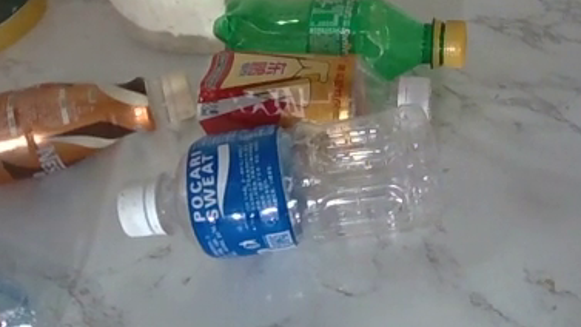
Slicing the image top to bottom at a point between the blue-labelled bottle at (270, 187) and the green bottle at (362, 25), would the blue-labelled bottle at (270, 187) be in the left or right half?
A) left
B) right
A
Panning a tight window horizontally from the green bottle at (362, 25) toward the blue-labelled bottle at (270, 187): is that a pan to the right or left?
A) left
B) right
A
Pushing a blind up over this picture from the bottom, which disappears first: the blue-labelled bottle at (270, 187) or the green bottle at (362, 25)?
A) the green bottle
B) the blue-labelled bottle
B
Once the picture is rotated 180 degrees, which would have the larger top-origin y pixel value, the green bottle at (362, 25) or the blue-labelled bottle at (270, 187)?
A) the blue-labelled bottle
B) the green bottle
B
